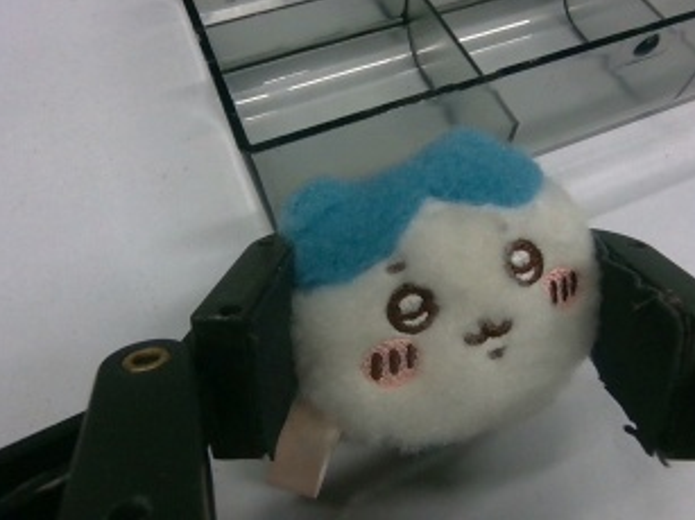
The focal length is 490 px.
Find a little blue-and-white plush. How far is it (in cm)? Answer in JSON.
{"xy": [447, 299], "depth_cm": 7.4}
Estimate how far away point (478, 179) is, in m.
0.079
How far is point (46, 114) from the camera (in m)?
0.147
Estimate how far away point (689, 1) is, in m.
0.180
